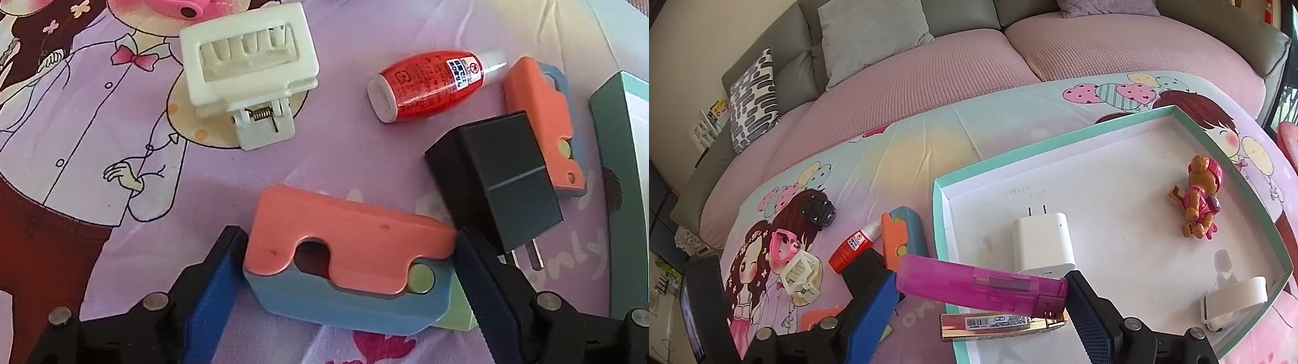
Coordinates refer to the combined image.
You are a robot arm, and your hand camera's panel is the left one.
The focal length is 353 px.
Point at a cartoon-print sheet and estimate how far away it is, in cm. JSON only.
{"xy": [64, 115], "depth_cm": 12.1}
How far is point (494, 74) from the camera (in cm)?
15.8
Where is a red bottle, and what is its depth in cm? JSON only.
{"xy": [423, 85], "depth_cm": 13.9}
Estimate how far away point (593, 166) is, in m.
0.160
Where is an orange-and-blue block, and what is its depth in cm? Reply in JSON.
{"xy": [538, 115], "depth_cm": 14.5}
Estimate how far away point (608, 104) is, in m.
0.158
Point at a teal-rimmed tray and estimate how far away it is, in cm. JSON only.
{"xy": [614, 160], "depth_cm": 14.8}
